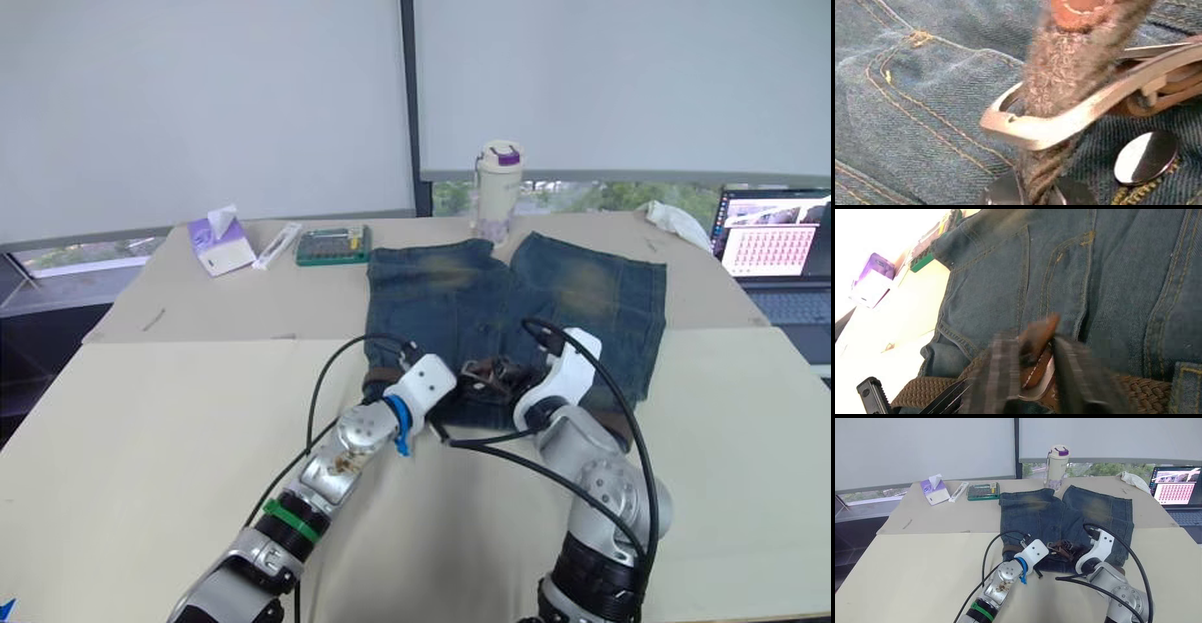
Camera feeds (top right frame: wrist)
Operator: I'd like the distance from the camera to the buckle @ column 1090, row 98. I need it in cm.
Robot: 7.5 cm from the camera.
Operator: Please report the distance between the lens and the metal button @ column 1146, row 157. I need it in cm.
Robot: The depth is 10.9 cm.
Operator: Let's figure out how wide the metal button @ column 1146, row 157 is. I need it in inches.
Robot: It's about 0.6 in across.
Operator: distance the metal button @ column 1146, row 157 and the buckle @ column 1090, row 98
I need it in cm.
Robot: I get 4.0 cm.
